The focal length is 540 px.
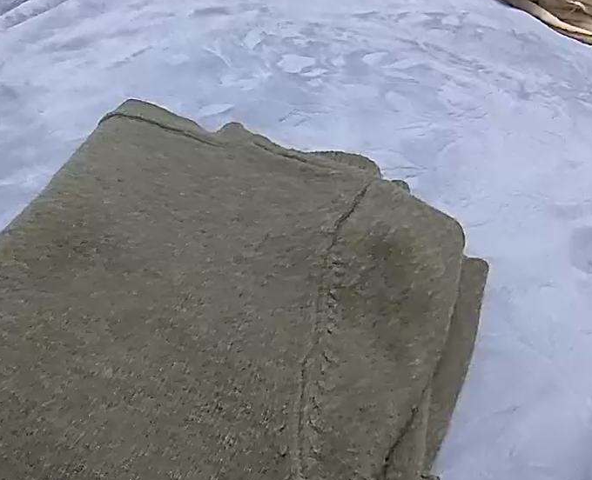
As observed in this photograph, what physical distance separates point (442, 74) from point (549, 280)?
219 millimetres

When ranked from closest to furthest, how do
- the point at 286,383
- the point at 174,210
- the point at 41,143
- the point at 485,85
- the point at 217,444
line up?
the point at 217,444, the point at 286,383, the point at 174,210, the point at 41,143, the point at 485,85

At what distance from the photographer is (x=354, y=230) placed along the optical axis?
237 millimetres

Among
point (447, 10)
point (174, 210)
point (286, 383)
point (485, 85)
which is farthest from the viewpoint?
point (447, 10)

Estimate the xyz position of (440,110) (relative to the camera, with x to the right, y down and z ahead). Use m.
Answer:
(0.111, -0.102, 0.394)

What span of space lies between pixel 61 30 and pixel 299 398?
0.441 meters

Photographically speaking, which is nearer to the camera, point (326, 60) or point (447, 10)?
point (326, 60)

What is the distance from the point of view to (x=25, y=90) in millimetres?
384

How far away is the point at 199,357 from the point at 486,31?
1.453 ft

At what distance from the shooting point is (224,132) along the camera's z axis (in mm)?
312

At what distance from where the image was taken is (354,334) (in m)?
0.202

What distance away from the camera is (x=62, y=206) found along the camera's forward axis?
23.0 centimetres

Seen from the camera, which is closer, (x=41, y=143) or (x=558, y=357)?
(x=558, y=357)

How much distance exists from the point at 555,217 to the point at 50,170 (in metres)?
0.321

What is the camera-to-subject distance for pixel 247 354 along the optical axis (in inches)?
7.45

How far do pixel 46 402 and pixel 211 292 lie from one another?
0.251 ft

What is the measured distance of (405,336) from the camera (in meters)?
0.205

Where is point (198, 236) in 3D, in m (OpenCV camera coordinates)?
(-0.042, -0.002, 0.231)

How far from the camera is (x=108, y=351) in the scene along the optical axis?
0.180 m

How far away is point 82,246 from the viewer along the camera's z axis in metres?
0.215

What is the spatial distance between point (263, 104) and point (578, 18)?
0.470 m

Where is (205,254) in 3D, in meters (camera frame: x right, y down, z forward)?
(-0.038, 0.006, 0.224)

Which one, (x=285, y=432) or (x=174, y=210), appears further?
(x=174, y=210)
